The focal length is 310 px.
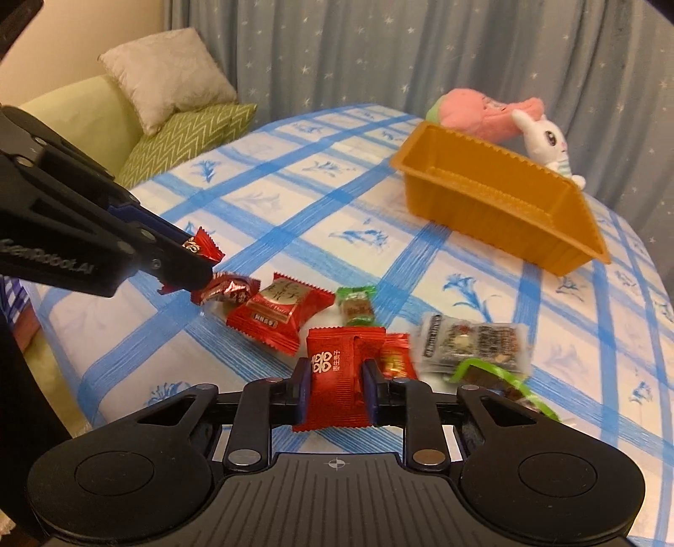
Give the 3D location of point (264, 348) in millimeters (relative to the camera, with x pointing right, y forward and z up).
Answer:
(-48, 207, -39)

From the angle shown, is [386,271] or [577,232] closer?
[386,271]

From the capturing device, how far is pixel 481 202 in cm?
28.6

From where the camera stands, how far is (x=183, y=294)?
0.229m

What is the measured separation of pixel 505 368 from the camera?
0.180 meters

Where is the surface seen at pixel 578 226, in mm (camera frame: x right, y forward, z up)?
(320, 320, 86)

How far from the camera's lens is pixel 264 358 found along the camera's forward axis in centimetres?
20.1

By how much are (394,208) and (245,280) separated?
21.4cm

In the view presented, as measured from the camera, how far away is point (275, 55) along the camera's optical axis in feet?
2.893

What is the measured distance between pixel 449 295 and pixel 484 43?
76.9cm

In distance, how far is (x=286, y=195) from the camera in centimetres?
34.8

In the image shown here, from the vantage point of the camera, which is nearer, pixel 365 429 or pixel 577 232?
pixel 365 429

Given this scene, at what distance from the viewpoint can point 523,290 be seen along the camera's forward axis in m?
0.284

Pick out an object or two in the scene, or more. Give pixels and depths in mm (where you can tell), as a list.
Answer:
- green cushion (185,139): 764 mm
- red snack packet (339,379): 131 mm
- green-wrapped candy (357,307): 224 mm
- beige pillow (164,76): 765 mm
- clear bar packet (476,343)

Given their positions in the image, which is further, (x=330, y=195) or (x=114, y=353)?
(x=330, y=195)

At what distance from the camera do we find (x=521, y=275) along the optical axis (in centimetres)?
30.1

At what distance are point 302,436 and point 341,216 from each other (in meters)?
0.232

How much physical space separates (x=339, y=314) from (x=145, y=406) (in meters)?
0.153
